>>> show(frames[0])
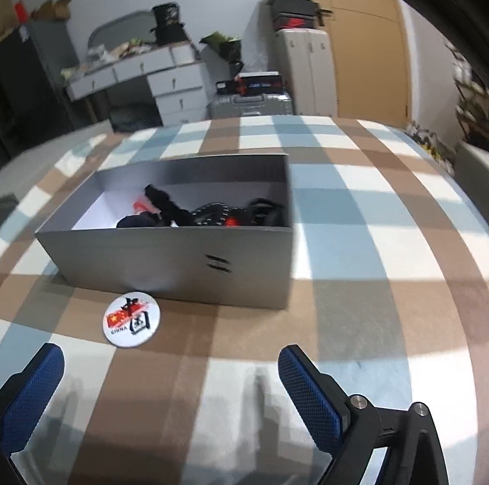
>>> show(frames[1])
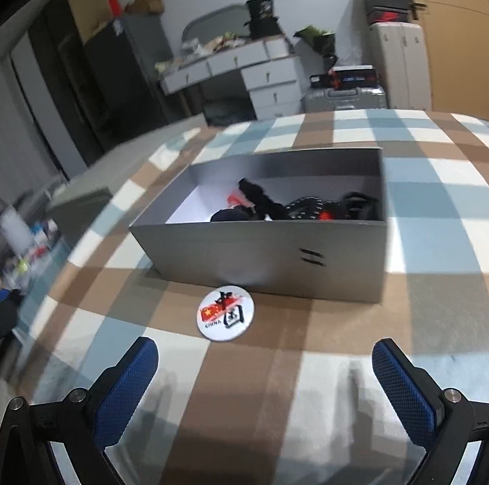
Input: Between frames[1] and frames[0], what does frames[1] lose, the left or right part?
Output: right
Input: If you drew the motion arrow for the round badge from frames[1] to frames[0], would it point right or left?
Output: left
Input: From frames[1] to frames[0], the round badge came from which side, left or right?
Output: right
